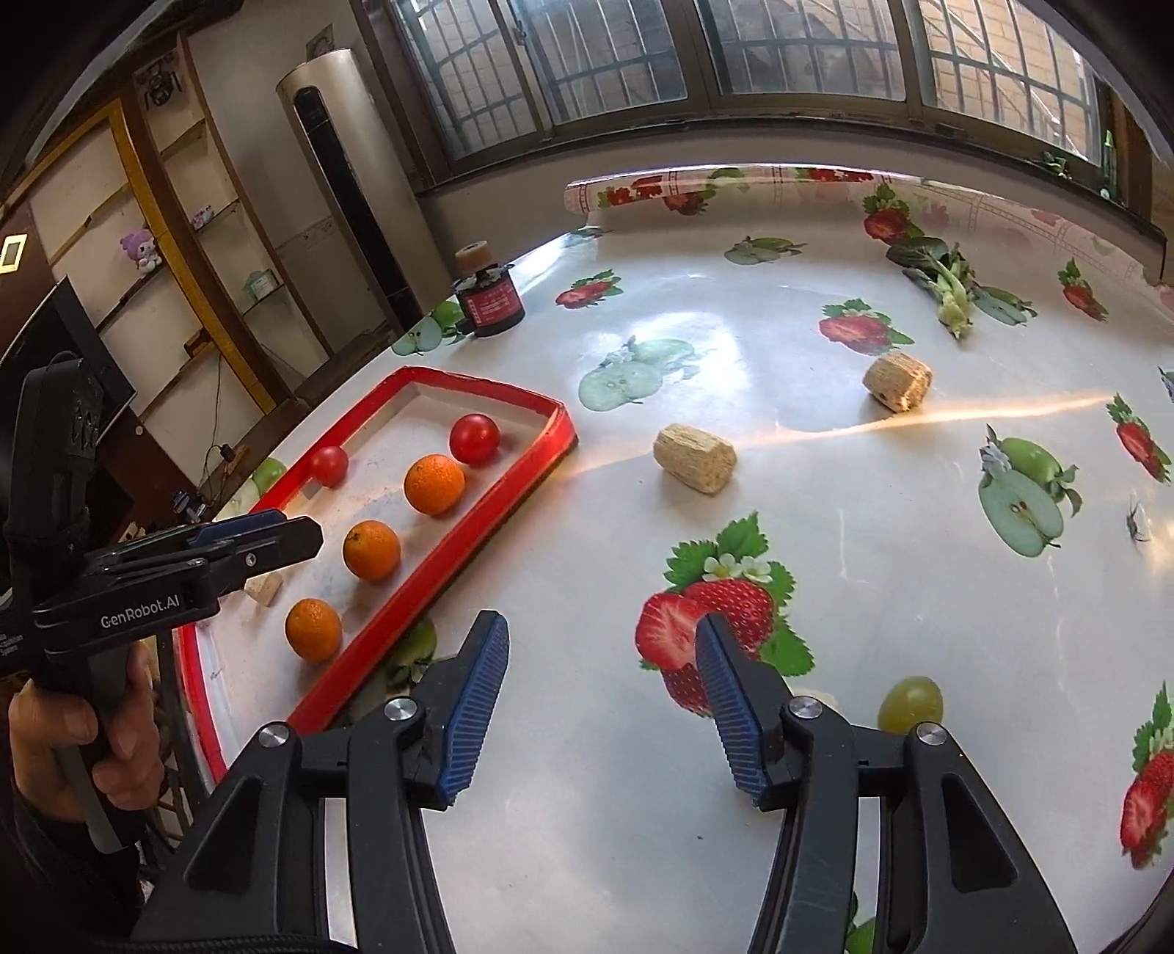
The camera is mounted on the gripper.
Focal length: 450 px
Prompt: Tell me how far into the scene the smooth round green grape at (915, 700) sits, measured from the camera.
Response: 11.6 cm

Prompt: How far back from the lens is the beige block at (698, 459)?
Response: 21.0 cm

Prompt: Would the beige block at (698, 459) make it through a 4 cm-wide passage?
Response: yep

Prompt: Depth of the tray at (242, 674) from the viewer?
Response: 21.9 cm

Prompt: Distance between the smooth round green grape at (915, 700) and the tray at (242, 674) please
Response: 36.8 cm

